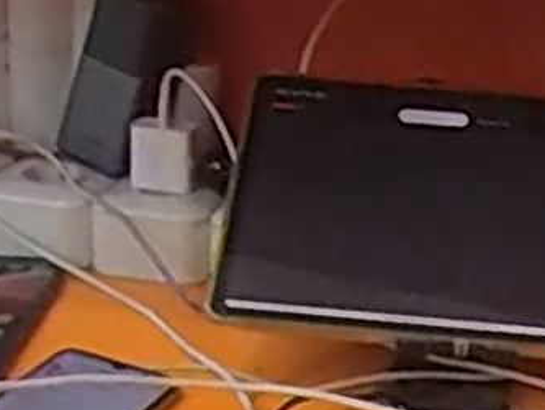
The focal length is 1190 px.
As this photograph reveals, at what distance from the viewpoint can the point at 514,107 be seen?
2.283 ft

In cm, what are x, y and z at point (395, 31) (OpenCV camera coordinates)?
(8.6, -12.2, 83.5)

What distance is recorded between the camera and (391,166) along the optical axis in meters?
0.710

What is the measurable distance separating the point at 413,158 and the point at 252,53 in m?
0.184

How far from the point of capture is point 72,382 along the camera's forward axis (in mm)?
613

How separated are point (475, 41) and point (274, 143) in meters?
0.249

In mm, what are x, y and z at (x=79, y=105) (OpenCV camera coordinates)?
(-133, -69, 851)

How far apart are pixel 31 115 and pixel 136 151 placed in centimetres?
15.4

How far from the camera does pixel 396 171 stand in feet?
2.331

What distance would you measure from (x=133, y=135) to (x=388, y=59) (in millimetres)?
192

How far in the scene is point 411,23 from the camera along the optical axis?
2.747 ft

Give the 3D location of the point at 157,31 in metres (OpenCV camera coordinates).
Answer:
(-0.079, -0.120, 0.846)

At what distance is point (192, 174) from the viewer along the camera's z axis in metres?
0.814

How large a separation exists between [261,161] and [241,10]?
0.514 feet

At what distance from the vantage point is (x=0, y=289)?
2.546ft

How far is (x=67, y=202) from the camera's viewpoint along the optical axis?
2.664 ft

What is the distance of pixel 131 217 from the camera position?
80.9 centimetres
